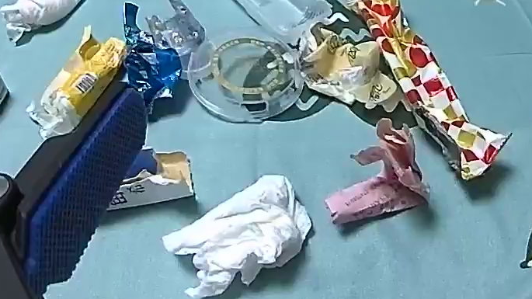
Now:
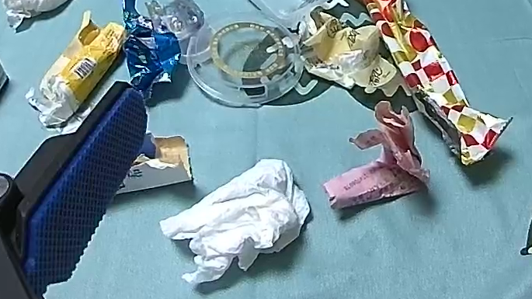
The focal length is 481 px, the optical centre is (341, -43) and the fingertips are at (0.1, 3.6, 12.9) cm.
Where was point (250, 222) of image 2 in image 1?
[252, 238]
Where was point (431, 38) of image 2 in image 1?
[431, 54]
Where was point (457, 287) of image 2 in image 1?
out of view
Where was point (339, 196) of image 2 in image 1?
[340, 212]
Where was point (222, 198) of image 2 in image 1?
[224, 214]
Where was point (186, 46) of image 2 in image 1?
[187, 62]
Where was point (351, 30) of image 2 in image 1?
[351, 46]
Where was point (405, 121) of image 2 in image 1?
[405, 137]
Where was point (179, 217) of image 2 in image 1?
[182, 232]
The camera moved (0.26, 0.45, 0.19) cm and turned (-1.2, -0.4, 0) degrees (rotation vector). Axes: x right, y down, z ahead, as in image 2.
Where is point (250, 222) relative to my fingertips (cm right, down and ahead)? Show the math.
In image 1: (252, 238)
Lens distortion: too large to triangulate
Depth by eye: about 22.9 cm
Right of the camera: about -5.0 cm
Down from the camera: about 14.4 cm
Offset = (right, down, depth) - fingertips = (-5.0, 14.4, 22.9) - (0.1, 3.6, 12.9) = (-5.1, 10.8, 10.0) cm
Between the fingers? no
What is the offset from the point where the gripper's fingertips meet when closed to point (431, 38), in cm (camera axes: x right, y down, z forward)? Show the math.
In image 1: (431, 54)
Lens distortion: small
Corrected for the turn = (431, 54) rotated by (1.2, 0.4, 0) degrees = (434, 44)
Parallax in y = 44 - 38 = 6 px, too small to triangulate
Depth by eye: about 35.5 cm
Right of the camera: about 6.8 cm
Down from the camera: about 6.1 cm
Offset = (right, down, depth) - fingertips = (6.8, 6.1, 35.5) - (0.1, 3.6, 12.9) = (6.7, 2.5, 22.6) cm
Between the fingers? no
